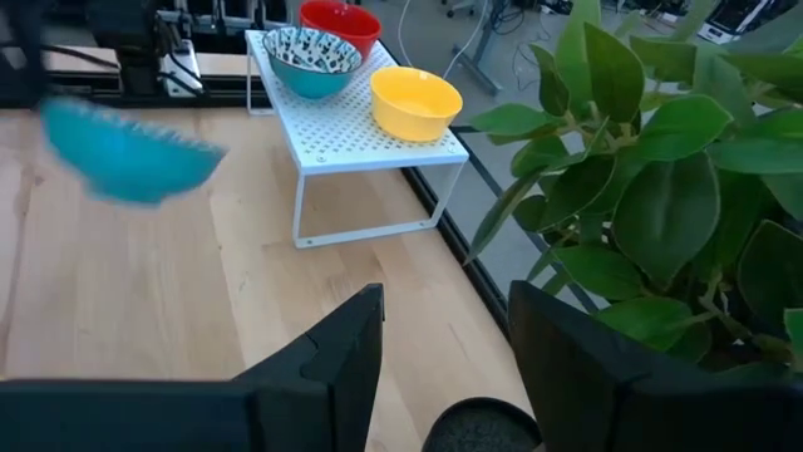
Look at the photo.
Q: Which way should the end effector shift to line up with the white perforated metal rack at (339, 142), left or right?
A: left
Q: In the approach direction, what's the distance between the fingertips and the white perforated metal rack?
A: about 37.8 cm
